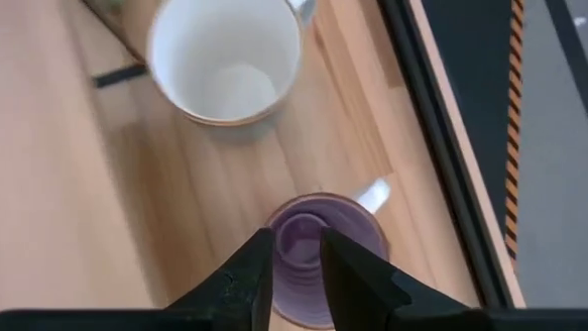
- Explaining to a person looking back at the camera: is the small lavender mug at x=319, y=210 on their right or left relative to the white mug at x=225, y=43?
- Left
- For someone standing opposite the camera and facing it, is the white mug at x=225, y=43 to their right or left of the small lavender mug at x=319, y=210?
- Right
